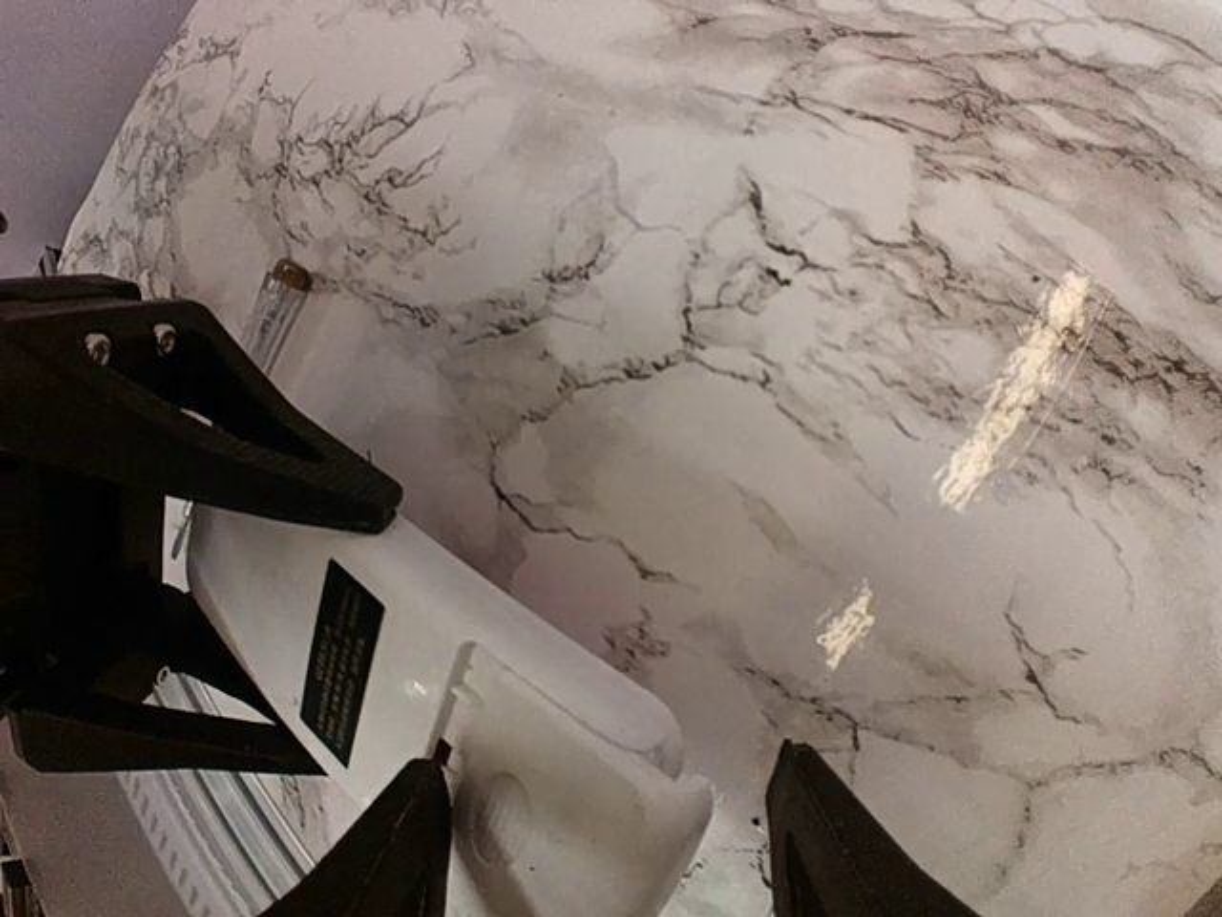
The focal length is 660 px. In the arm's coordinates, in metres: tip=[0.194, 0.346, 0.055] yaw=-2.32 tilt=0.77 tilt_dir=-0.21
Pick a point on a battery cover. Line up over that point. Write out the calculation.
Battery cover: at (575, 755)
Where the gripper would land: (611, 784)
Offset right in the picture ≈ 0.002 m
Offset up in the picture ≈ 0.009 m
Picture right, in the arm's axes = (cos(yaw), sin(yaw)) = (cos(-2.32), sin(-2.32)) = (-0.681, -0.732)
Picture up, in the arm's axes = (-sin(yaw), cos(yaw)) = (0.732, -0.681)
Move = offset right · picture right + offset up · picture up = 0.002 · (-0.681, -0.732) + 0.009 · (0.732, -0.681) = (0.005, -0.008) m
Goal = tip + move = (0.194, 0.346) + (0.005, -0.008) = (0.199, 0.338) m
Distance to move = √(0.005² + (-0.008)²) = 0.009 m
Lined up to begin with (within 0.02 m)? 0.009 < 0.02, so yes
